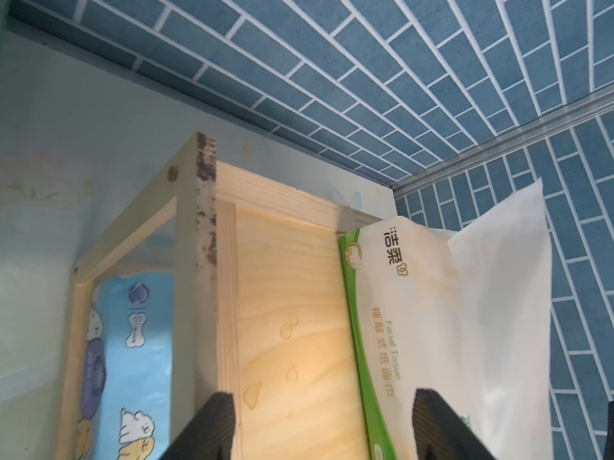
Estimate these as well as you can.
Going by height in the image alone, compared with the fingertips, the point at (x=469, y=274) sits higher.
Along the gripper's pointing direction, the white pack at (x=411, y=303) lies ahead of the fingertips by 0.061 m.
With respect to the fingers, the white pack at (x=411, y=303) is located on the right.
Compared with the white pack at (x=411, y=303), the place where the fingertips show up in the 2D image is lower.
